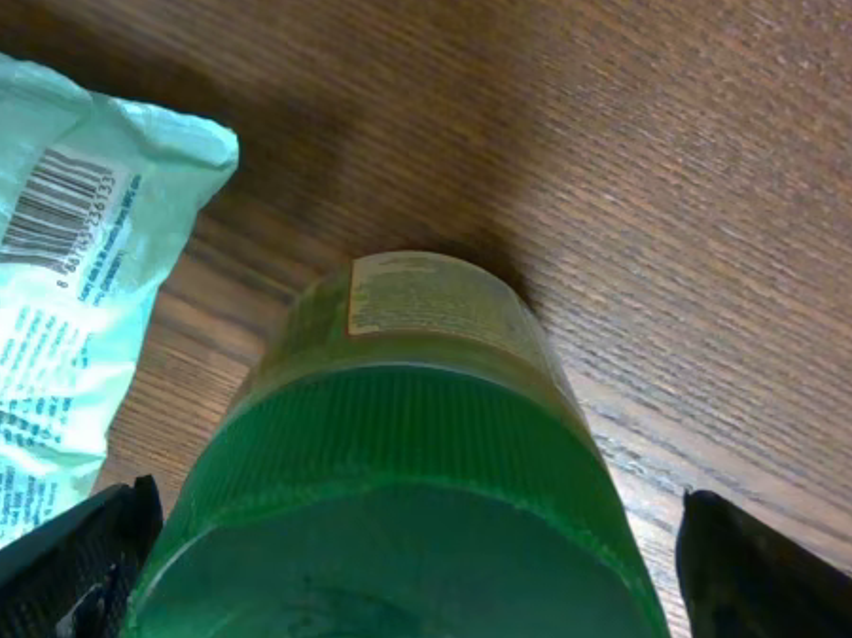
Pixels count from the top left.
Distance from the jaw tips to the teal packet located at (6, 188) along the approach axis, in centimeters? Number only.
3.1
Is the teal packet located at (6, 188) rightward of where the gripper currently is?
no
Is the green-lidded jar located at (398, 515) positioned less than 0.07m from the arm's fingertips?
yes
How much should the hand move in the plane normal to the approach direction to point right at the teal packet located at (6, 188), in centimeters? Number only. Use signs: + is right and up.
-6.8, 4.5
